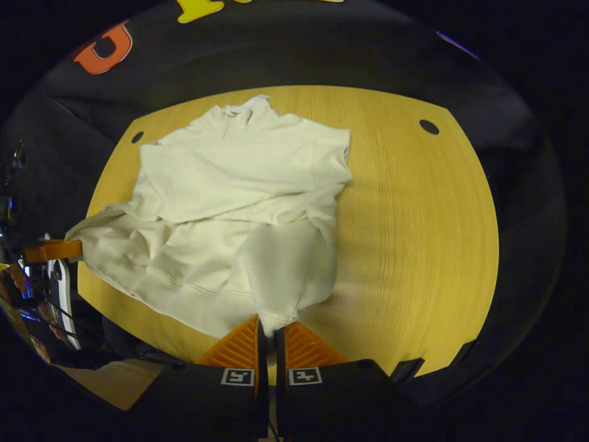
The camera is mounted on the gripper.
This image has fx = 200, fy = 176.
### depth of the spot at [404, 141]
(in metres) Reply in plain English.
Relative to the camera, the spot at [404, 141] sits at a depth of 0.357 metres.

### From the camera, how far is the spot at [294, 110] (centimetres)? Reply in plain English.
Measured from the camera, the spot at [294, 110] is 41.1 centimetres away.

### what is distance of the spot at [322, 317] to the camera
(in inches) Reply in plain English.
From the viewpoint of this photo, the spot at [322, 317] is 10.6 inches away.

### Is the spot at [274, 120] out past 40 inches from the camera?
No

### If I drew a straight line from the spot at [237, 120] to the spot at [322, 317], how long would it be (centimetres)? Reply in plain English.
From the spot at [237, 120] to the spot at [322, 317] it is 50.2 centimetres.

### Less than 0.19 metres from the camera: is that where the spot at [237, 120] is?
No

